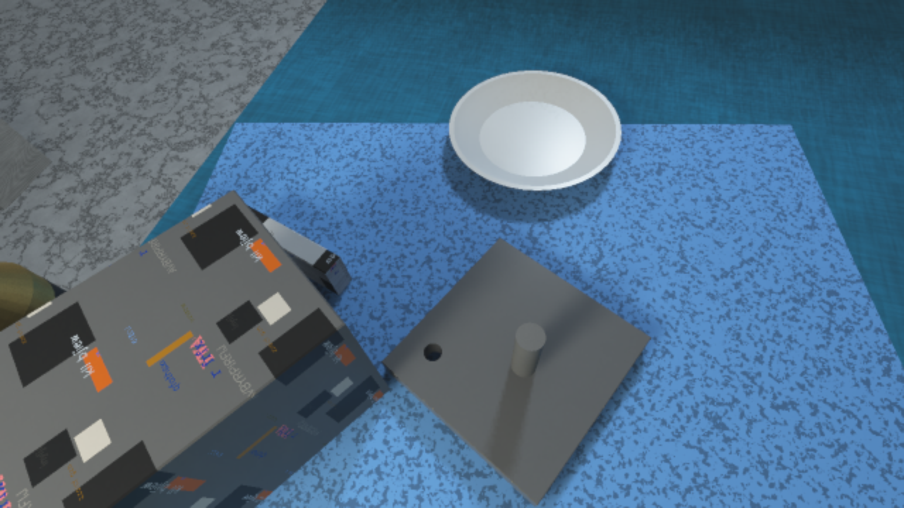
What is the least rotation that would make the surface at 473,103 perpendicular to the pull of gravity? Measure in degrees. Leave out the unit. 32
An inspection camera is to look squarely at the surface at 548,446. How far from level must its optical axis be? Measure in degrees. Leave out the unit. 90
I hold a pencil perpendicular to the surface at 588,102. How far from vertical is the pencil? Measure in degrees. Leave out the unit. 33
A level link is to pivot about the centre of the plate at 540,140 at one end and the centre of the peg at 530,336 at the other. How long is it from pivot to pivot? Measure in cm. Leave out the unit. 21
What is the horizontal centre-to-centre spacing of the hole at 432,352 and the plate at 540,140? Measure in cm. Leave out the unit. 21
